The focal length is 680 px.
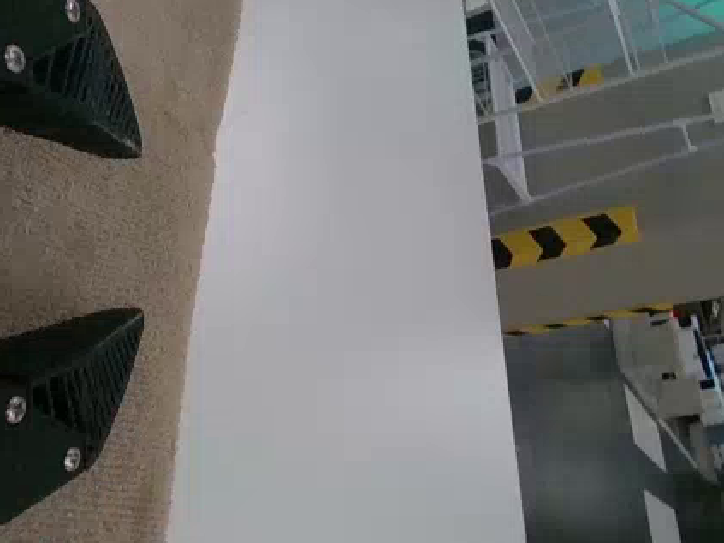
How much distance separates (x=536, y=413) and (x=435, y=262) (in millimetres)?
3347

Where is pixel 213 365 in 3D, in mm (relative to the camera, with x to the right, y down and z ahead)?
(-56, 35, 256)

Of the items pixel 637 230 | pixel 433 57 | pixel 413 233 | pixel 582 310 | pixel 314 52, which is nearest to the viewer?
pixel 314 52

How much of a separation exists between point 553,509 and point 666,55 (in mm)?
2308

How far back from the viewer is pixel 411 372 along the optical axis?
40.3 centimetres

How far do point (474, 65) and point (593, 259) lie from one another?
80.4 cm

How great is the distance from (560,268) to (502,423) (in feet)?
6.657

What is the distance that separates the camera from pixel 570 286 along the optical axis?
261.4cm

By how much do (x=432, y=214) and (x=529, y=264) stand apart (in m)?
2.022

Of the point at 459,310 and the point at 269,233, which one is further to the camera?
the point at 459,310

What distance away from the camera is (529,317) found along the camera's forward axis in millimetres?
2903

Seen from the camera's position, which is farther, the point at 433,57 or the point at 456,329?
the point at 433,57

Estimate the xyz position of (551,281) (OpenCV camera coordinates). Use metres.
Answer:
(0.724, 0.038, 2.563)

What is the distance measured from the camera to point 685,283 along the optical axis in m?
2.585

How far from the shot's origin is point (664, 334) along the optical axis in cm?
668.4

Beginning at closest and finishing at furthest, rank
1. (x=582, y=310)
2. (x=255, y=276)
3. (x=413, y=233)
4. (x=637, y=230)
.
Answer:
(x=255, y=276)
(x=413, y=233)
(x=637, y=230)
(x=582, y=310)

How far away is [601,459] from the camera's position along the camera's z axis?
479.2 centimetres

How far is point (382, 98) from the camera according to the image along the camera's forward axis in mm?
464

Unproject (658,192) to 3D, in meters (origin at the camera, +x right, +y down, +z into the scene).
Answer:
(0.975, -0.260, 2.183)

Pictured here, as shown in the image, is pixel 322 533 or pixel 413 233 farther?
pixel 413 233

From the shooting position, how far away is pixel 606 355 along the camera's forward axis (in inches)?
233.96

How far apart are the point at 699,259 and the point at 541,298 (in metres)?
0.607

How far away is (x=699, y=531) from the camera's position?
8.810 meters
